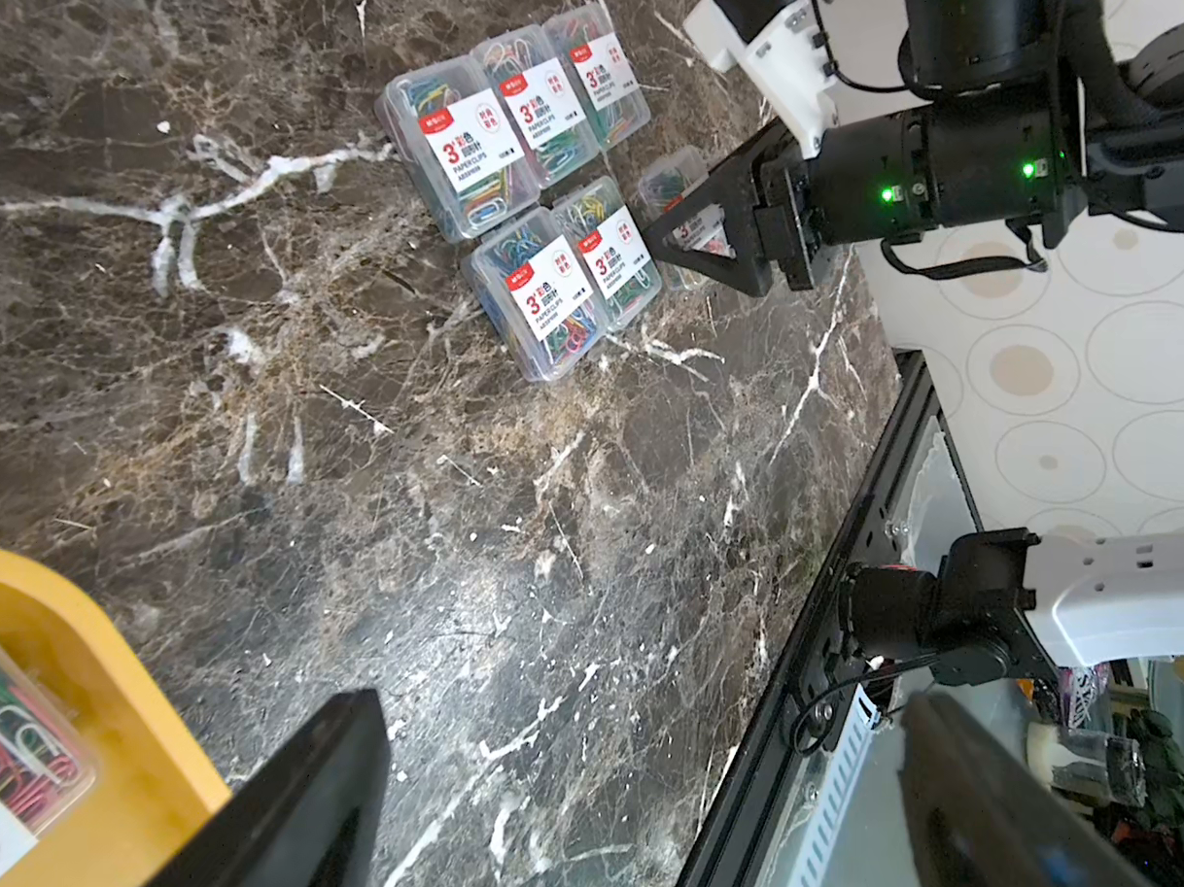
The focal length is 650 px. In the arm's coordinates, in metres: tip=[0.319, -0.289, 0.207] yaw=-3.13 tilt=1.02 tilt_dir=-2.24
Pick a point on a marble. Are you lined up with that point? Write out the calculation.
Marble: at (100, 326)
Spot straight below the gripper: (235, 616)
Offset right in the picture ≈ -0.051 m
Offset up in the picture ≈ 0.087 m
Picture right, in the arm's axes = (cos(yaw), sin(yaw)) = (cos(-3.13), sin(-3.13)) = (-1.000, -0.012)
Picture up, in the arm's axes = (-sin(yaw), cos(yaw)) = (0.012, -1.000)
Move = offset right * picture right + offset up * picture up = -0.051 * (-1.000, -0.012) + 0.087 * (0.012, -1.000) = (0.052, -0.086) m
New position = tip + move = (0.319, -0.289) + (0.052, -0.086) = (0.371, -0.375) m
Distance to move = sqrt(0.052^2 + (-0.086)^2) = 0.100 m
Lined up (within 0.02 m)? 0.100 >= 0.02, so no
